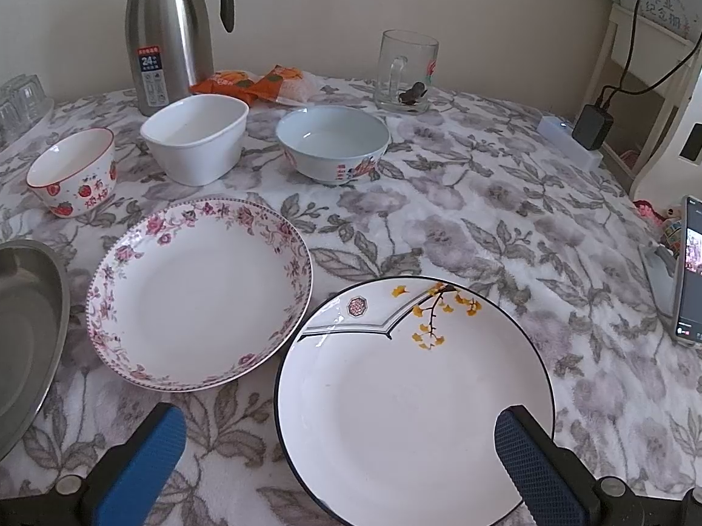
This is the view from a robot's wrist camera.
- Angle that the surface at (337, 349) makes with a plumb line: 61 deg
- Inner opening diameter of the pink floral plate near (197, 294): 16.9 cm
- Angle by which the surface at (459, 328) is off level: 31 deg
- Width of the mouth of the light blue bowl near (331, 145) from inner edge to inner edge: 10.8 cm
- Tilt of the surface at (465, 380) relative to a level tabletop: 4 deg
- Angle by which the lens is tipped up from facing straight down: 41 deg
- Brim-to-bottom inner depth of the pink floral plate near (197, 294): 2.3 cm
